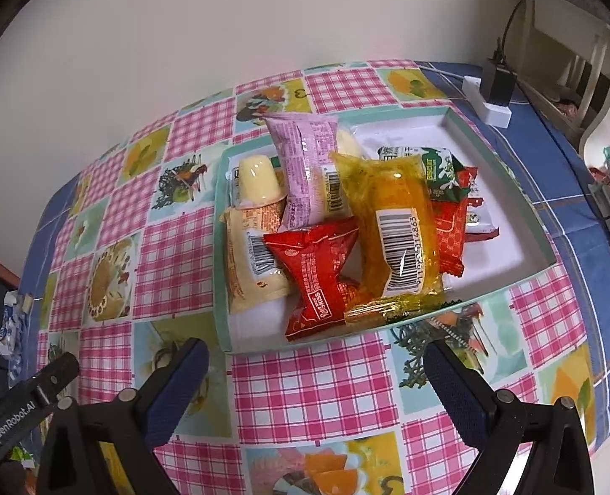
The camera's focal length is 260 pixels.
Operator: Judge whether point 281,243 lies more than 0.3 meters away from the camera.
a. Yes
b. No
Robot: b
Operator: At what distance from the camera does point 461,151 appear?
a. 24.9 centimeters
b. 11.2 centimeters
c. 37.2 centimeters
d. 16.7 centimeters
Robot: a
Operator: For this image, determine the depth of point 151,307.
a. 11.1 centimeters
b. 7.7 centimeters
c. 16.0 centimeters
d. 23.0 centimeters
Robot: d
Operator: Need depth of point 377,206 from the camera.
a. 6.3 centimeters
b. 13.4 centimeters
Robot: b
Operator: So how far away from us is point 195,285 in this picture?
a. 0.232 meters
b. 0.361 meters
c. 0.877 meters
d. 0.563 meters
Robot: a
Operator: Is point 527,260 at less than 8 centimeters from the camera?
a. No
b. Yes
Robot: a
